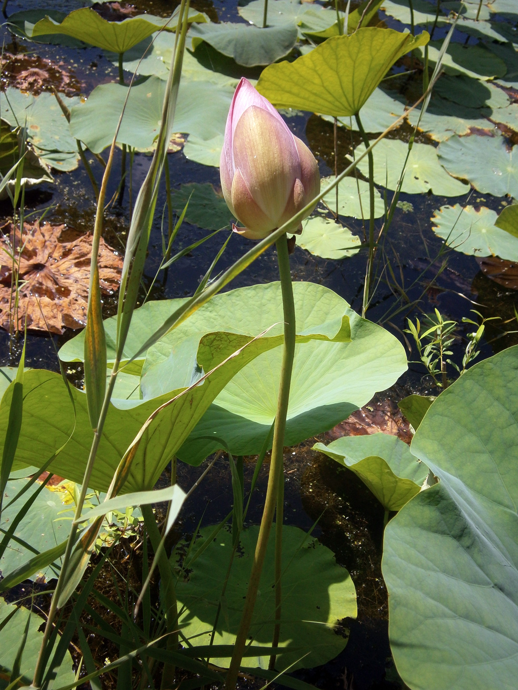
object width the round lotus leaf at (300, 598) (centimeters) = 20
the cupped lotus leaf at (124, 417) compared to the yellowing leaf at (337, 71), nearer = cupped lotus leaf
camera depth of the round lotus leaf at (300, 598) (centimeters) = 79
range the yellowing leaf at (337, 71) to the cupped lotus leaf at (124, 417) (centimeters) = 64
